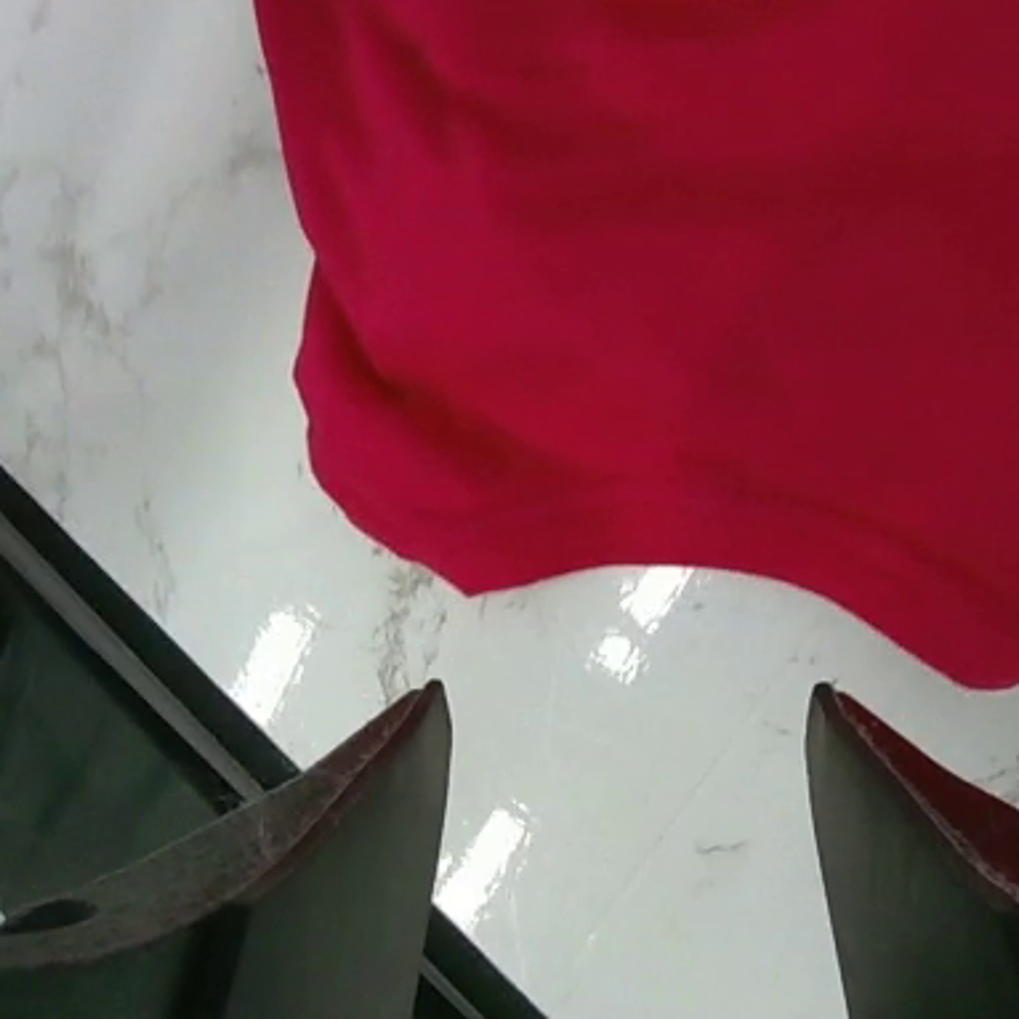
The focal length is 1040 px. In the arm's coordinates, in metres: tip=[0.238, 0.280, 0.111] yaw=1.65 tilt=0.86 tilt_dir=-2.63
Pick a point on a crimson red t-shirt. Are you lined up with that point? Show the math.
Crimson red t-shirt: at (847, 264)
Where the gripper would land if lowered vertically: (820, 617)
Gap right in the image ~ 0.010 m
Gap up in the image ~ 0.075 m
Image right, in the arm's axes = (cos(yaw), sin(yaw)) = (cos(1.65), sin(1.65)) = (-0.079, 0.997)
Image up, in the arm's axes = (-sin(yaw), cos(yaw)) = (-0.997, -0.079)
Move = gap right * image right + gap up * image up = 0.010 * (-0.079, 0.997) + 0.075 * (-0.997, -0.079) = (-0.076, 0.004) m
New position = tip + move = (0.238, 0.280) + (-0.076, 0.004) = (0.162, 0.284) m
Distance to move = sqrt((-0.076)**2 + 0.004**2) = 0.076 m
Lined up (within 0.02 m)? 0.076 >= 0.02, so no
